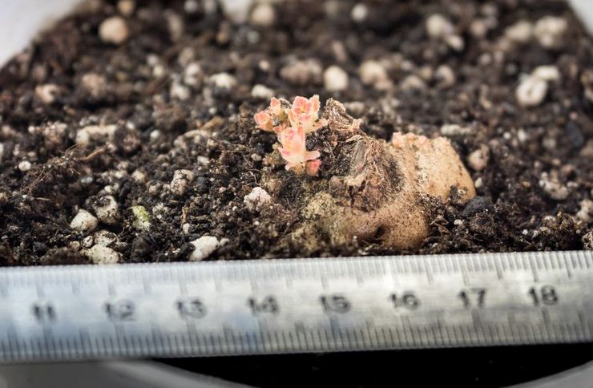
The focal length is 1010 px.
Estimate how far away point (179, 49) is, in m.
0.20
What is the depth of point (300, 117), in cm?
15.0
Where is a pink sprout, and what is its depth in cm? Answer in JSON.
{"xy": [293, 131], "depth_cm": 14.7}
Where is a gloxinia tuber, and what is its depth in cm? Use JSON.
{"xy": [361, 179], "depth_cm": 14.8}
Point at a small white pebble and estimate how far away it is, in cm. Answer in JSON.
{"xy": [94, 134], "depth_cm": 17.1}
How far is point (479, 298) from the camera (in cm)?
14.1
